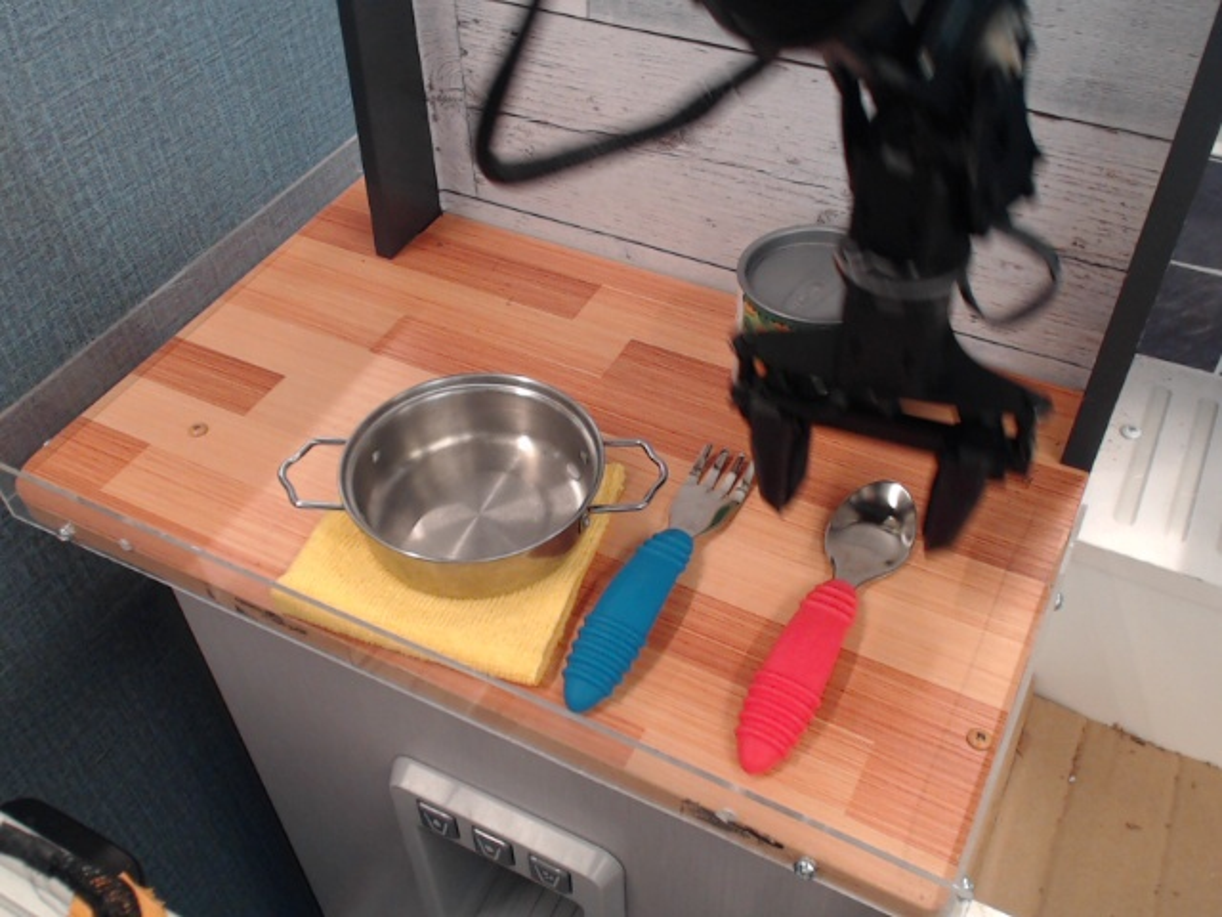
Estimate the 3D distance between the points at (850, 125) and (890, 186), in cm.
2.2
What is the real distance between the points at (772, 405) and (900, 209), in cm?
8.7
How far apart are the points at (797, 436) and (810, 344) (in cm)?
3.9
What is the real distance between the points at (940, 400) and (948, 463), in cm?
2.3
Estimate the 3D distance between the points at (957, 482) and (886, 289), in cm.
7.9
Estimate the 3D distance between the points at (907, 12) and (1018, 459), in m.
0.16
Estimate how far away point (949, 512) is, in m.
0.39
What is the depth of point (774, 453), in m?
0.40
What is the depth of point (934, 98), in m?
0.28
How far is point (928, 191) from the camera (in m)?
0.31
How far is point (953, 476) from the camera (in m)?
0.38
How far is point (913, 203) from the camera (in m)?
0.32
